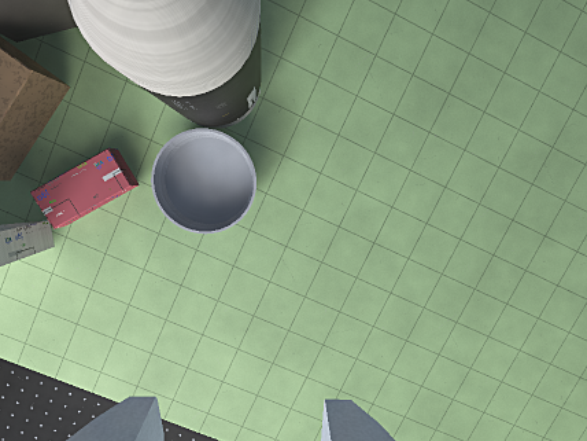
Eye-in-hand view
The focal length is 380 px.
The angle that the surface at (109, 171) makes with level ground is 0 degrees.
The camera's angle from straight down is 9 degrees.
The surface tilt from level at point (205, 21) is 63 degrees.
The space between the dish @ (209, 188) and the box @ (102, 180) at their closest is 1.8 centimeters.
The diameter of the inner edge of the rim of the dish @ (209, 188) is 6.6 centimeters.
